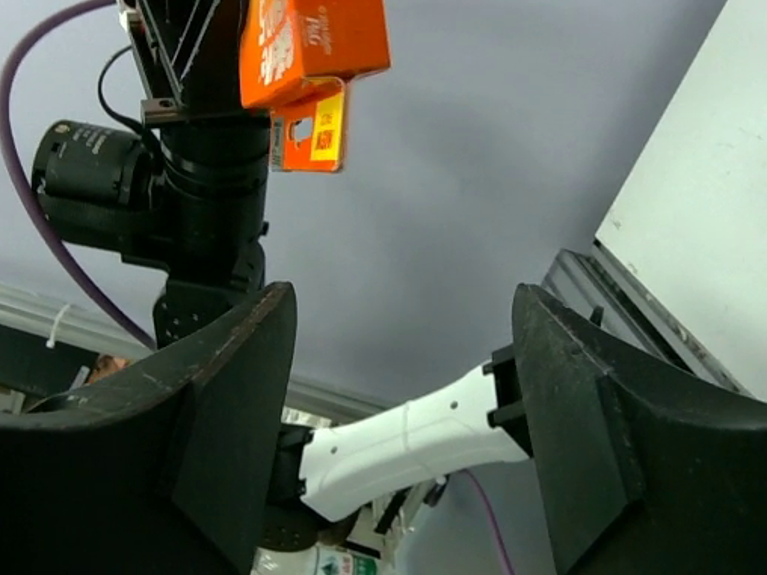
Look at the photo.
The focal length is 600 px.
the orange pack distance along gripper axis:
2 in
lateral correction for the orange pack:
left
